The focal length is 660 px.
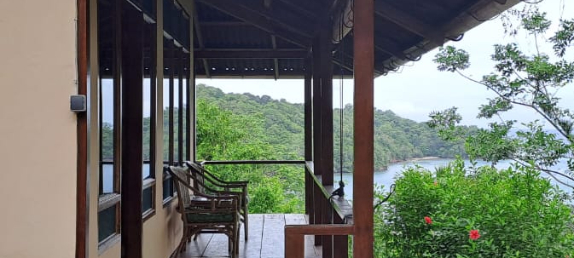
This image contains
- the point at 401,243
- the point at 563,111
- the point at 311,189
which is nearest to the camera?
the point at 401,243

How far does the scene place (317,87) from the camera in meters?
7.11

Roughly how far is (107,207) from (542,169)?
10.1m

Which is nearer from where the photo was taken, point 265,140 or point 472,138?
point 472,138

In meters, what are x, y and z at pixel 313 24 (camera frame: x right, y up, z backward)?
(0.27, 1.06, -6.63)

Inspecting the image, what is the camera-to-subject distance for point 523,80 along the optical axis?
521 inches

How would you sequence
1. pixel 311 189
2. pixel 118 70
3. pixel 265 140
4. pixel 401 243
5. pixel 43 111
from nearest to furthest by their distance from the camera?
1. pixel 43 111
2. pixel 118 70
3. pixel 401 243
4. pixel 311 189
5. pixel 265 140

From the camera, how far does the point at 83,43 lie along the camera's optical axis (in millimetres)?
3283

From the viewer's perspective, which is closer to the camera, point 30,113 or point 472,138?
point 30,113

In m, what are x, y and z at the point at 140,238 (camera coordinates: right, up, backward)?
(-1.09, -0.82, -4.97)

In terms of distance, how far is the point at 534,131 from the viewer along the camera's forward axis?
12.5m

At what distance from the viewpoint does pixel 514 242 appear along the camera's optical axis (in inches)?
223

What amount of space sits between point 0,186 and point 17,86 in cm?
50

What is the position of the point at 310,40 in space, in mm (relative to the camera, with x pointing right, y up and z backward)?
(285, 1078, -8002)

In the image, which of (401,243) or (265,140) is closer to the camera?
(401,243)

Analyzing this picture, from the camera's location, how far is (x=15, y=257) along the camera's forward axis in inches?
129

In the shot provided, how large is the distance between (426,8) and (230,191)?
138 inches

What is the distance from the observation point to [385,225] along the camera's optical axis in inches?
238

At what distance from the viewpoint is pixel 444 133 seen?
14027 millimetres

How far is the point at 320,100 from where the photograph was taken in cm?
645

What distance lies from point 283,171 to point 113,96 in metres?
19.2

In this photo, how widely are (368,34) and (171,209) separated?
150 inches

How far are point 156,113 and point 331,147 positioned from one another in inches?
68.0
